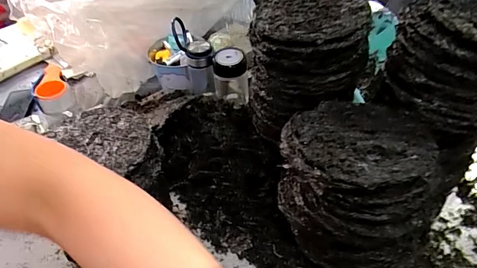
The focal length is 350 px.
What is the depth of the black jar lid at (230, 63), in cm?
77.2
